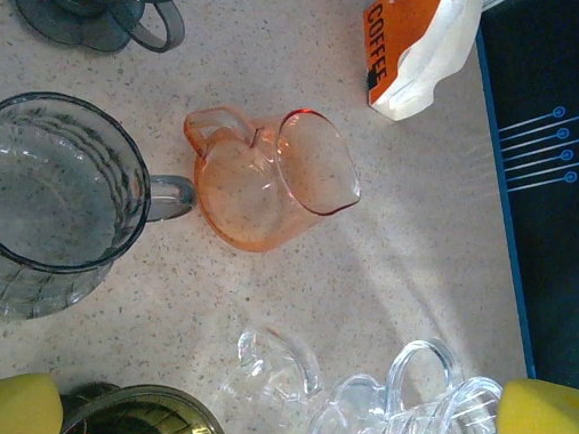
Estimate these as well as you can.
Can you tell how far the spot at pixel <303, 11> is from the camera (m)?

The depth is 0.471 m.

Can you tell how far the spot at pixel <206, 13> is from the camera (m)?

The depth is 0.378 m.

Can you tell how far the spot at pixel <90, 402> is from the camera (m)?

The depth is 0.181 m.

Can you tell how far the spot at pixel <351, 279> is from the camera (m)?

The depth is 0.444 m.

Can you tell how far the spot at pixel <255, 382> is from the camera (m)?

The depth is 0.339 m.

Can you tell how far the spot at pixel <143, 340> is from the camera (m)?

The depth is 0.285 m.

